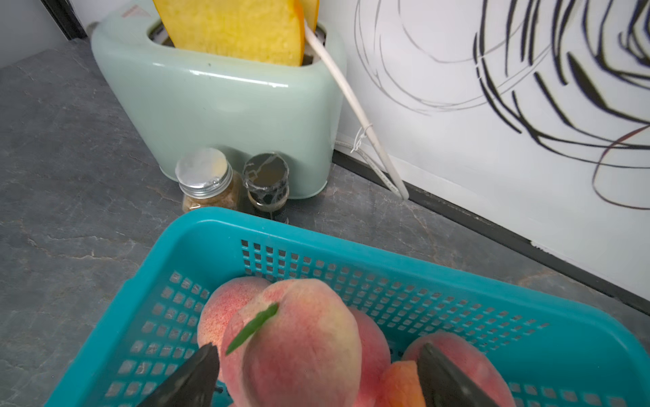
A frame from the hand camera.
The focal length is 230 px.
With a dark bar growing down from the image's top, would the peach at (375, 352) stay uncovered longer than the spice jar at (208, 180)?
yes
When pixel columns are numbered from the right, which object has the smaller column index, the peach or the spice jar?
the peach
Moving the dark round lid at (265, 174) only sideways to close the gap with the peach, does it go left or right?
right
